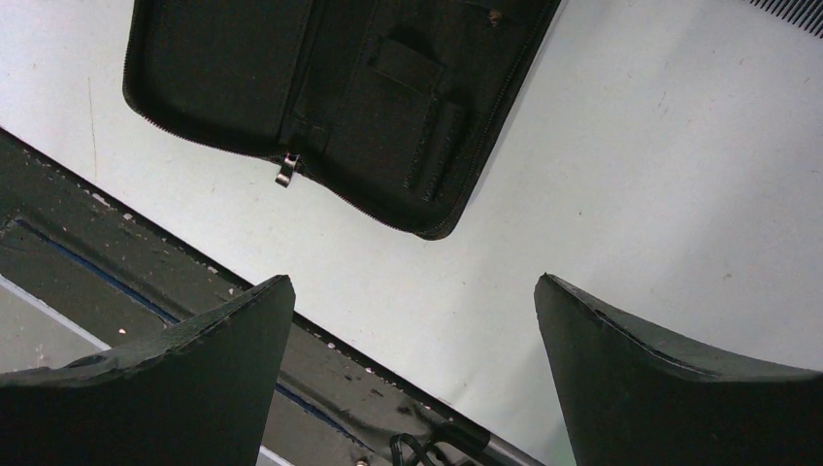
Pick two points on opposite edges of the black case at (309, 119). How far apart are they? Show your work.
True span ≈ 20.4 cm
Endpoints: (148, 119), (504, 119)
Span in the image = 504 − 148 = 356 px
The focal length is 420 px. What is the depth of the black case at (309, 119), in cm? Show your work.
Distance from the camera = focal length × true span ÷ span in the image = 420 × 20.4 ÷ 356 = 24.1 cm
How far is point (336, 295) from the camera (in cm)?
29.0
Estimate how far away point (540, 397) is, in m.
0.278
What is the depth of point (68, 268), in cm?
33.1
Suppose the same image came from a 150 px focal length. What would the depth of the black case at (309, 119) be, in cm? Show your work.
Distance from the camera = focal length × true span ÷ span in the image = 150 × 20.4 ÷ 356 = 8.6 cm
